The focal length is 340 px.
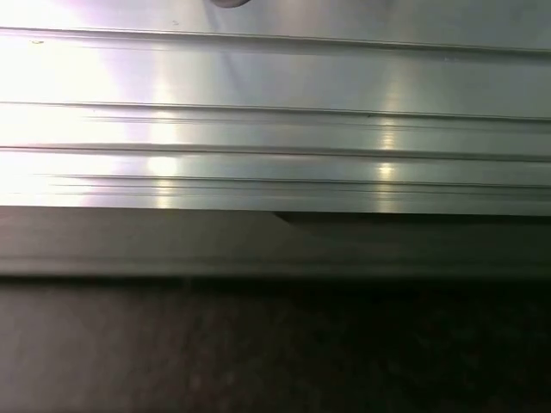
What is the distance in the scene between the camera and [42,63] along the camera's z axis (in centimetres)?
18.5

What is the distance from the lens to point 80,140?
0.193 m

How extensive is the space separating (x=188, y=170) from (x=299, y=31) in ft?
0.333

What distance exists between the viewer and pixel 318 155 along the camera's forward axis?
0.205m

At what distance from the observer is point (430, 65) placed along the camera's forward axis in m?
0.195

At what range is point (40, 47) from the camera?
185 mm

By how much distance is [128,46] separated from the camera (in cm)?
18.7

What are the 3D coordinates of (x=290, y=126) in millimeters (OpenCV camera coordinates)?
(10, -50, 198)

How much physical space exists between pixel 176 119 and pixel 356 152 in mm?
108

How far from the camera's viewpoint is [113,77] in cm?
18.8

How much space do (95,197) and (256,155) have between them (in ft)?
0.334

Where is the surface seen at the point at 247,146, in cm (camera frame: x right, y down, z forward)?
(-1.5, -3.9, 19.9)

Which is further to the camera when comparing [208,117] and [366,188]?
[366,188]

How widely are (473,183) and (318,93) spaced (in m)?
0.116

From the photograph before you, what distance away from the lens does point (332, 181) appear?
0.701 feet

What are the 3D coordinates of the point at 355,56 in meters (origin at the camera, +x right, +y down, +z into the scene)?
(0.046, -0.089, 0.193)

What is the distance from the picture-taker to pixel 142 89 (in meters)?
0.190

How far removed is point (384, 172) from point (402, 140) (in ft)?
0.073

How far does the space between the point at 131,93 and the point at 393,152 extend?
0.156 m

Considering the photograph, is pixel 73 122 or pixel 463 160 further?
pixel 463 160
